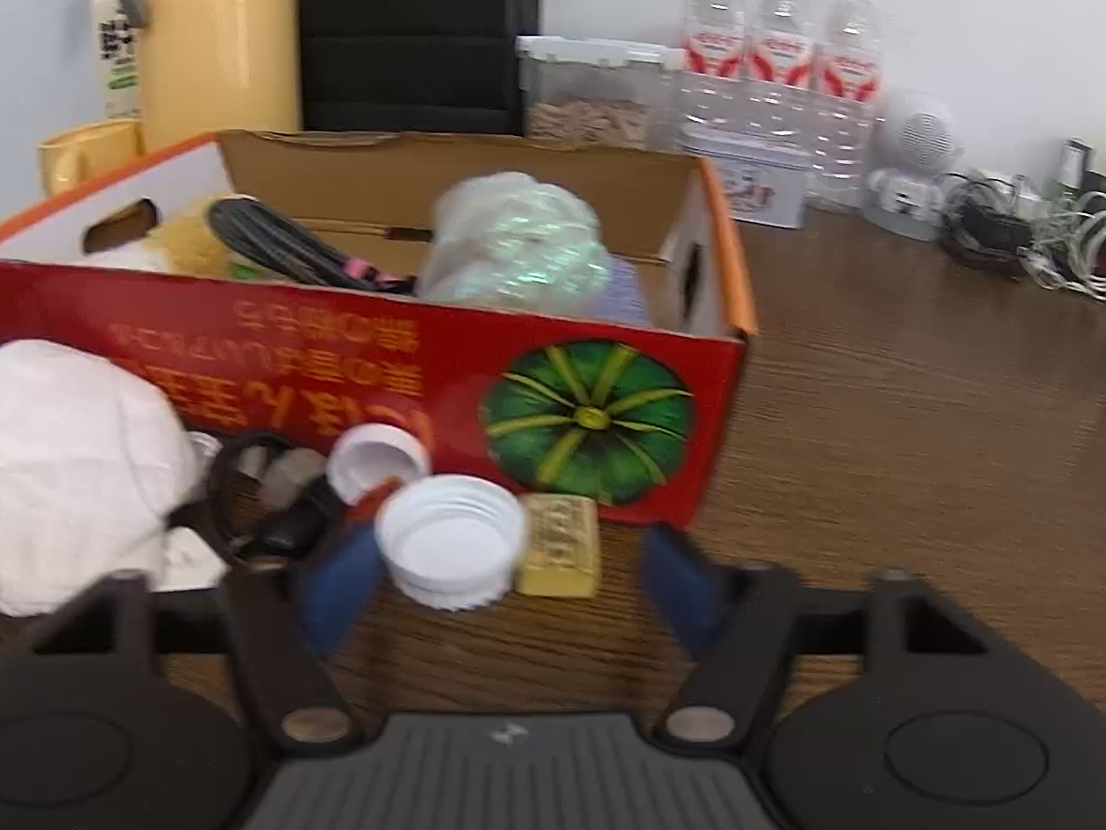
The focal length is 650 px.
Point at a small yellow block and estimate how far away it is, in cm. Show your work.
Position in the image: (561, 544)
Edges: (525, 544), (601, 549)
Size in pixels = sqrt((601 - 525)^2 + (549 - 544)^2) = 76 px
Actual size: about 2.1 cm
Distance from the camera = focal length * actual size / size in pixels = 650 * 2.1 / 76 = 18.0 cm
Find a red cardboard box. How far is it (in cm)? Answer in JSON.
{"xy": [301, 325], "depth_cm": 18.3}
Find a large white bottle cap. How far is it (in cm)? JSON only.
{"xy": [450, 540], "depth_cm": 17.4}
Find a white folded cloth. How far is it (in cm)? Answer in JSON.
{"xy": [73, 456], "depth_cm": 16.7}
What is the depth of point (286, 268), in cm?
23.3
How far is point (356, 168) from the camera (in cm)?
39.3
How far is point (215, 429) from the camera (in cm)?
21.9
